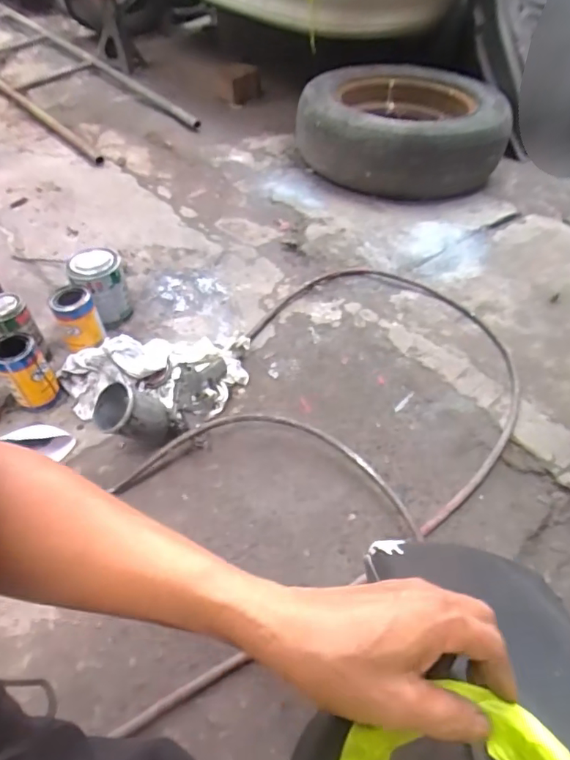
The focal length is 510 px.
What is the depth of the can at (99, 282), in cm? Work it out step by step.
Opposite edges: (78, 252), (129, 318)
Real span ≈ 16.9 cm
Span in pixels = √((129 - 78)² + (318 - 252)²) = 83 px
Distance = focal length × real span / span in pixels = 510 × 16.9 / 83 = 103.8 cm
